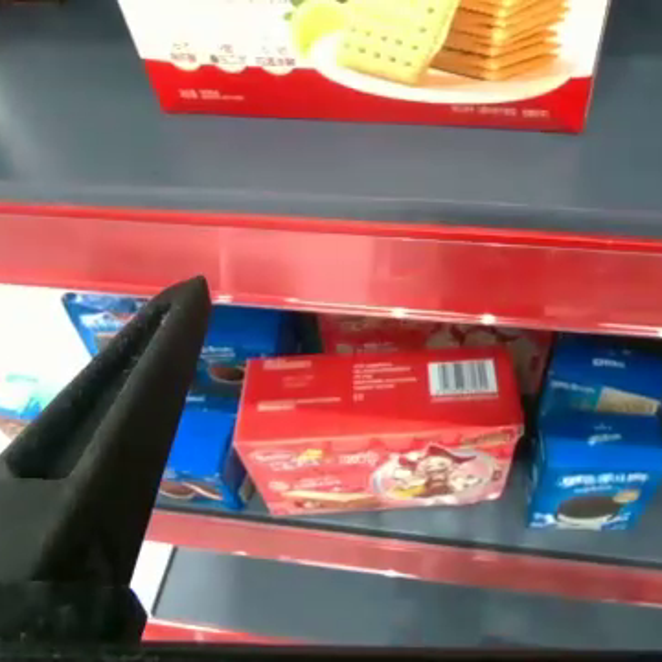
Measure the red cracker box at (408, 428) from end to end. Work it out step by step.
True size ≈ 23.0 cm
Endpoints: (234, 438), (520, 422)
Apparent size = sqrt((520 - 234)^2 + (438 - 422)^2) = 286 px
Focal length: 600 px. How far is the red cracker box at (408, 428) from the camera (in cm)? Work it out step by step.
Depth = focal length * true size / apparent size = 600 * 23.0 / 286 = 48.3 cm
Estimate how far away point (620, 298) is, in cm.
23.5
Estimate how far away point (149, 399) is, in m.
0.099
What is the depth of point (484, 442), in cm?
49.1
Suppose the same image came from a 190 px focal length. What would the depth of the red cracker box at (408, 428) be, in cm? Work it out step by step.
Depth = focal length * true size / apparent size = 190 * 23.0 / 286 = 15.3 cm
